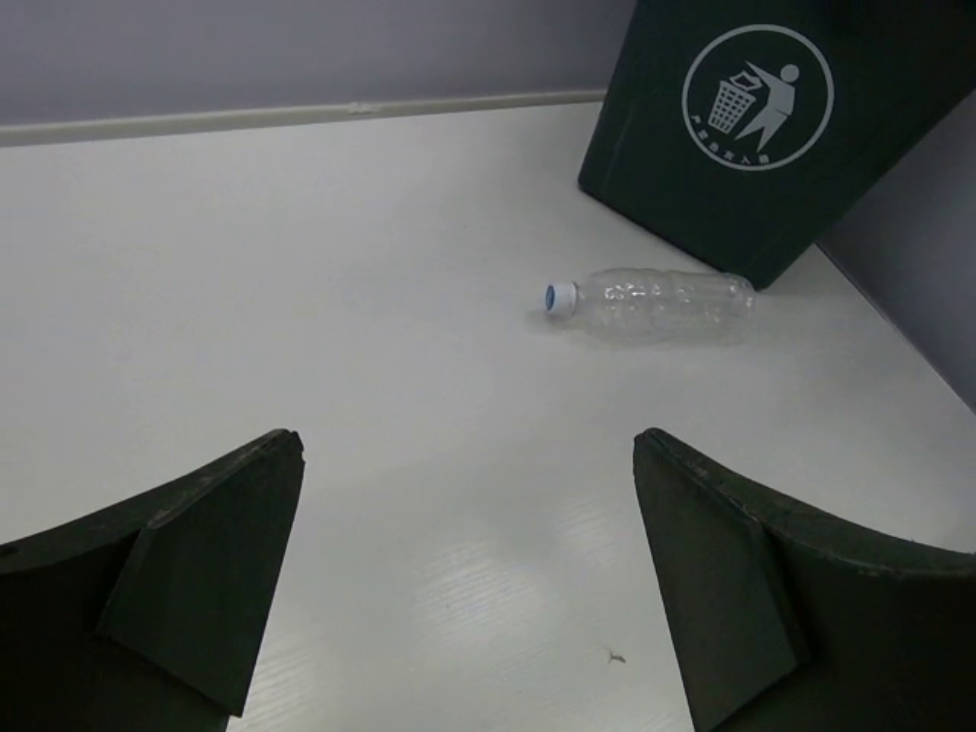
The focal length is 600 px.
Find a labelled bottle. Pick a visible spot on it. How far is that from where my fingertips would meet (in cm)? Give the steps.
Where the fingertips would meet: at (469, 439), depth: about 14.9 cm
Labelled bottle: at (632, 305), depth: about 56.9 cm
Forward = object depth - fingertip depth = 56.9 - 14.9 = 42.0 cm
Right of the fingertips: about 13.9 cm
Down from the fingertips: about -8.2 cm
Total distance = sqrt(forward^2 + right^2 + down^2) = sqrt(42.0^2 + 13.9^2 + (-8.2)^2) = 45.0 cm
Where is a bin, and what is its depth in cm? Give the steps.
Pixel: (754, 115)
Opposite edges: (590, 144), (912, 144)
Span in pixels = 912 - 590 = 322 px
Actual span: about 29.5 cm
Depth = focal length * actual span / span in pixels = 600 * 29.5 / 322 = 55.0 cm
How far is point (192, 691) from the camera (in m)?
0.096
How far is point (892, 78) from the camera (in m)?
0.465
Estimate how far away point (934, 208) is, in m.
0.683
